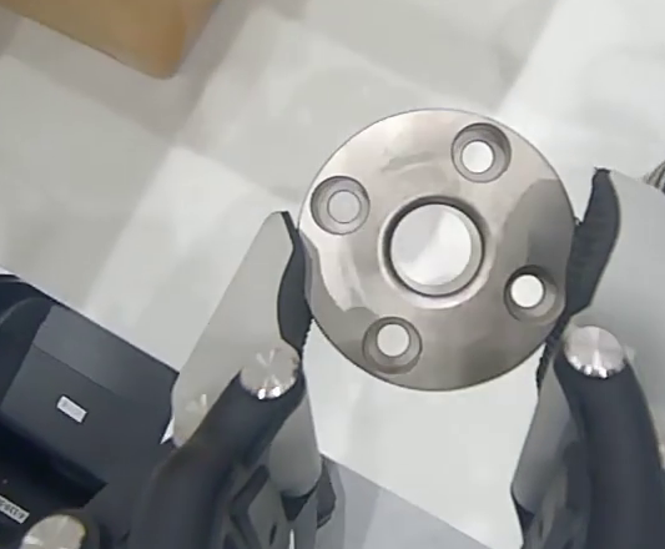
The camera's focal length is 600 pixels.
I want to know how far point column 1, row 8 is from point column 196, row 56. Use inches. It comes to 4.2 inches.
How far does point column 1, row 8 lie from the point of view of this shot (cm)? 30.0 centimetres from the camera.
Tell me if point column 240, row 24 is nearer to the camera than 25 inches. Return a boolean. True
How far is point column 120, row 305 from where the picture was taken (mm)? That's 275 millimetres.
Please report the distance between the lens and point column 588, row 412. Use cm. I'd estimate 7.5 centimetres.
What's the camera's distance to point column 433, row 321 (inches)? Its depth is about 4.4 inches.
